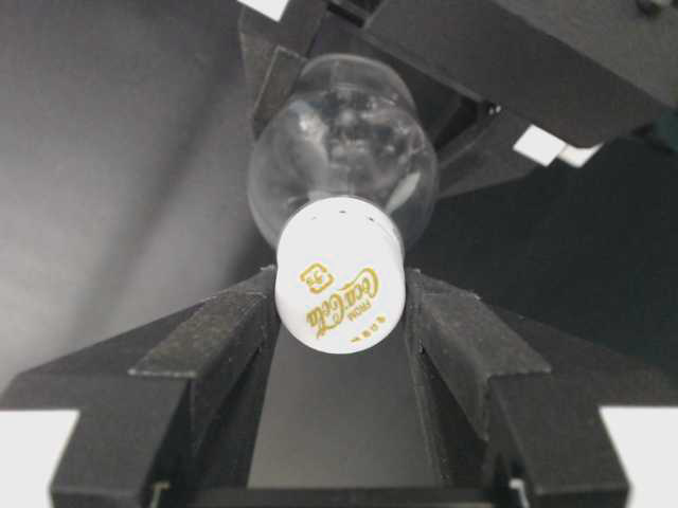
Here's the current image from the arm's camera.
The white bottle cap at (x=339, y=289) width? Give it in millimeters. 28 millimeters
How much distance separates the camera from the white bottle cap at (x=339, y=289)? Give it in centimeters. 15.0 centimeters
